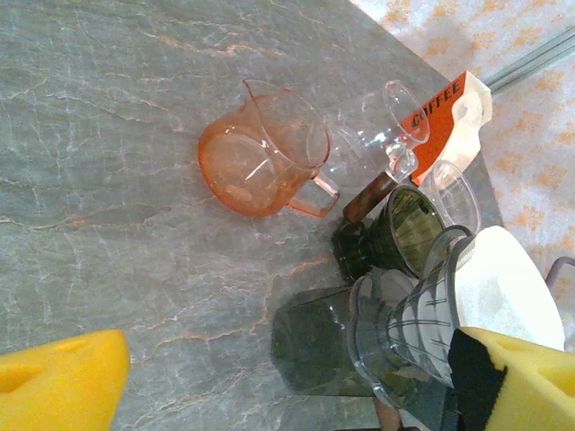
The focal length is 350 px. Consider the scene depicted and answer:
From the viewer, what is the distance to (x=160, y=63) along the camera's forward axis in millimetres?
334

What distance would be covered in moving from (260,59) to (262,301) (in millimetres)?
289

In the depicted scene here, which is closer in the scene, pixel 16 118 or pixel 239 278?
pixel 16 118

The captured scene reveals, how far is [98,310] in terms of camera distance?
9.20 inches

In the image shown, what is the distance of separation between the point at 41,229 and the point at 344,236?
11.20 inches

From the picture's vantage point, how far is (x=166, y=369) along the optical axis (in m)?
0.247

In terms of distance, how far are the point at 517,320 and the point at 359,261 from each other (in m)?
0.203

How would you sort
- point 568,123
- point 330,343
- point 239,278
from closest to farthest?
point 330,343 → point 239,278 → point 568,123

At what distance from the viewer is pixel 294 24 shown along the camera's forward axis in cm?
50.2

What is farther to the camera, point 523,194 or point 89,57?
point 523,194

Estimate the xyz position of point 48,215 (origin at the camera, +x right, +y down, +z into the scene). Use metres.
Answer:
(-0.157, -0.001, 0.234)

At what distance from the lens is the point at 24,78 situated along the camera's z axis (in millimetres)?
255

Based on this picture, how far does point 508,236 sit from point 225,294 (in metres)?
0.209

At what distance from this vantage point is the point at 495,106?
861 millimetres

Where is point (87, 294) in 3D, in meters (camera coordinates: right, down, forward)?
(-0.129, 0.052, 0.232)

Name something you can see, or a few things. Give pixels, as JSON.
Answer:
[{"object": "clear ribbed plastic dripper", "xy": [418, 328]}]

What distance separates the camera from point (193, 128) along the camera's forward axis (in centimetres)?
33.2

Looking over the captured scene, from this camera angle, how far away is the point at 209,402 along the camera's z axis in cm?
25.6
